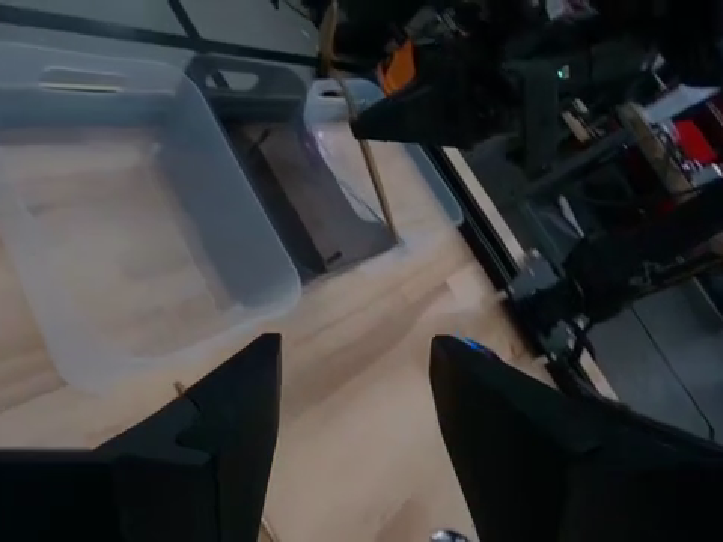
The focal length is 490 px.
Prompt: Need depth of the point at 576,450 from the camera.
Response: 6.1 cm

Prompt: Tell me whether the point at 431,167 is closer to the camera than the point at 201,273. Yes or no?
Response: no

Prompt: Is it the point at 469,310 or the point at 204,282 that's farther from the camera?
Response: the point at 469,310

